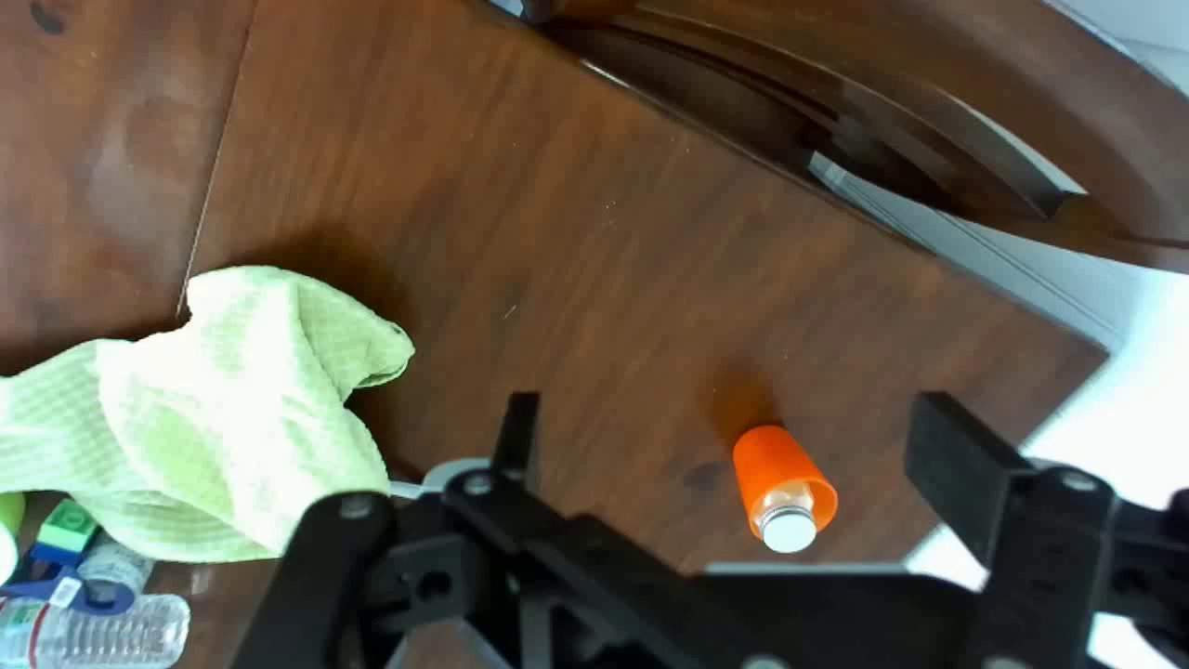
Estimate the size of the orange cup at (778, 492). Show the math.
Actual size: about 10.9 cm
Edge pixels: (737, 440), (815, 537)
Size in the image = sqrt((815 - 737)^2 + (537 - 440)^2) = 124 px
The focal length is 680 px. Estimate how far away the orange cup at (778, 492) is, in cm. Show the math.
Depth = focal length * actual size / size in the image = 680 * 10.9 / 124 = 59.8 cm
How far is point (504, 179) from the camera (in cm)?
48.2
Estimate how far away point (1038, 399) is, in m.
0.676
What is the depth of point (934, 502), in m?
0.149
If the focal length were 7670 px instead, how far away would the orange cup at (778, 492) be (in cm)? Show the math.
Depth = focal length * actual size / size in the image = 7670 * 10.9 / 124 = 674.2 cm
